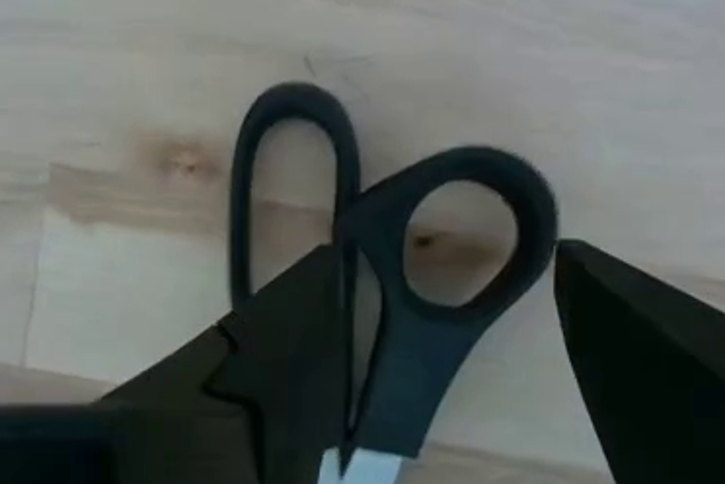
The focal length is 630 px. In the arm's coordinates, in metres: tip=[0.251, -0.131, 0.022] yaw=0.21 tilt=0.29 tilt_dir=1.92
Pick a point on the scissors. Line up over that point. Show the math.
Scissors: pixel (427, 336)
Spot straight below the gripper: (438, 226)
Offset right in the image ≈ -0.003 m
Offset up in the image ≈ -0.022 m
Image right, in the arm's axes = (cos(yaw), sin(yaw)) = (cos(0.21), sin(0.21)) = (0.978, 0.208)
Image up, in the arm's axes = (-sin(yaw), cos(yaw)) = (-0.208, 0.978)
Move = offset right · image right + offset up · image up = -0.003 · (0.978, 0.208) + (-0.022) · (-0.208, 0.978) = (0.002, -0.022) m
Target = tip + move = (0.251, -0.131) + (0.002, -0.022) = (0.253, -0.153) m
Distance to move = √(0.002² + (-0.022)²) = 0.022 m
Lined up before the move (within 0.02 m)? 0.022 ≥ 0.02, so no
